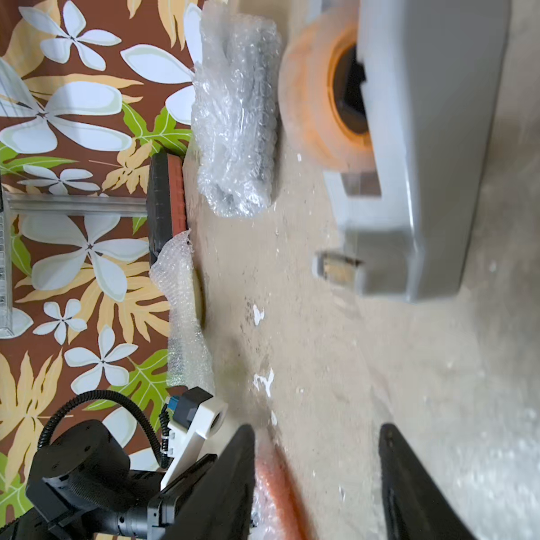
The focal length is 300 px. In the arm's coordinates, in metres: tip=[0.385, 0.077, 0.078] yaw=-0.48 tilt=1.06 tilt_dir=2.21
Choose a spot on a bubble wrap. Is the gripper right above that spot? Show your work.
Bubble wrap: pixel (242, 43)
Spot straight below the gripper: (451, 388)
Error right in the picture ≈ -0.144 m
Error up in the picture ≈ 0.191 m
Picture right, in the arm's axes = (cos(yaw), sin(yaw)) = (cos(-0.48), sin(-0.48)) = (0.887, -0.462)
Picture up, in the arm's axes = (-sin(yaw), cos(yaw)) = (0.462, 0.887)
Move = error right · picture right + error up · picture up = -0.144 · (0.887, -0.462) + 0.191 · (0.462, 0.887) = (-0.039, 0.236) m
Goal = tip + move = (0.385, 0.077) + (-0.039, 0.236) = (0.346, 0.313) m
Length of the move = √((-0.039)² + 0.236²) = 0.239 m
Lined up (within 0.02 m)? 0.239 ≥ 0.02, so no
